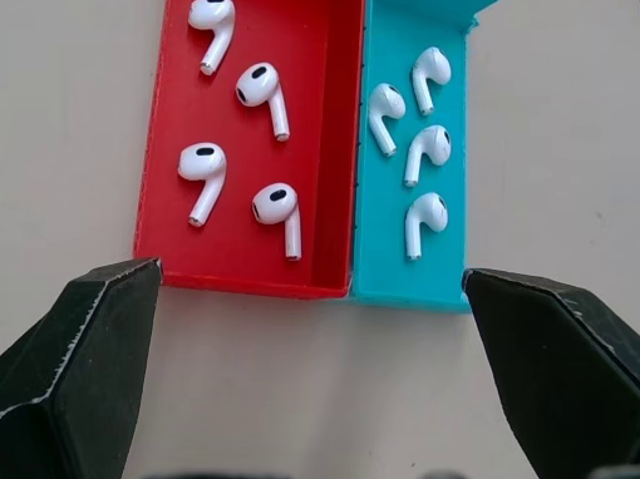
How far off is the spot at pixel column 621, row 379 from whoever took this picture in cm?
6.4
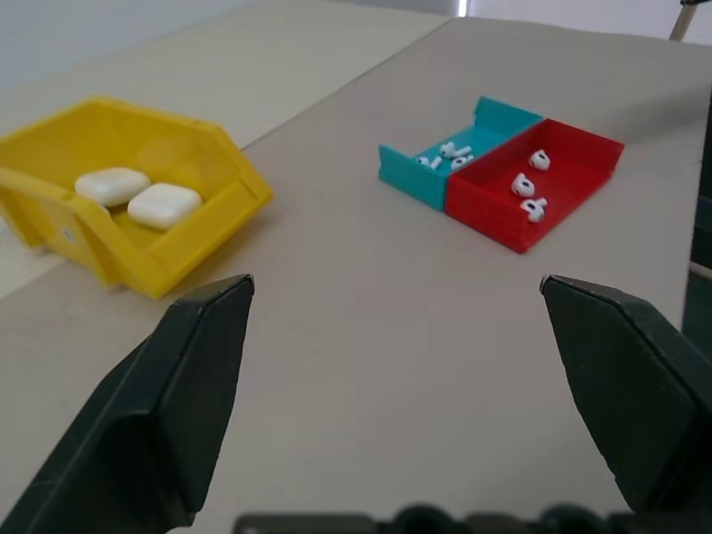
How far off is the spot at pixel column 18, row 203 from whoever took this picture in cm?
26.4
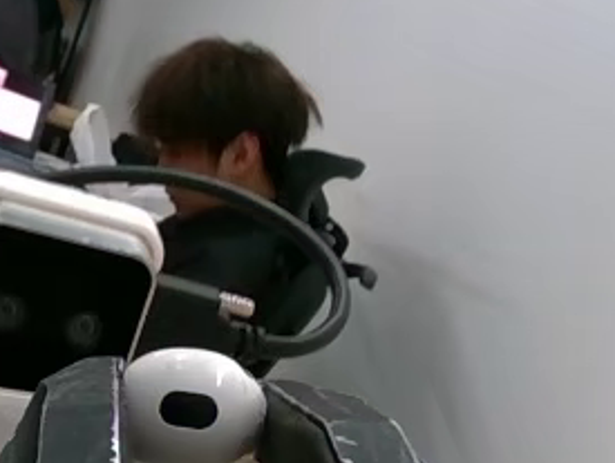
How far off is the spot at pixel column 144, row 332 from whoever took this picture in cm?
20.6
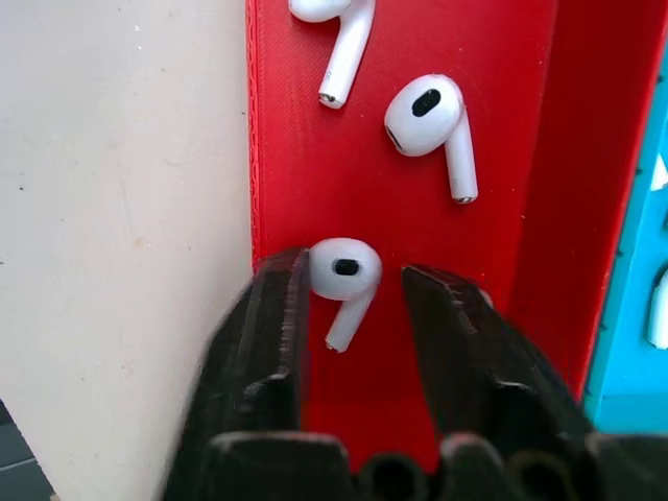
How far off is the spot at pixel column 433, row 76 from whoever took this picture in cm?
8.9
